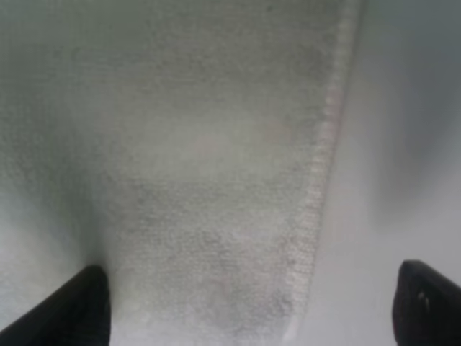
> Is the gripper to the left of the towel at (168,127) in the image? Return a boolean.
false
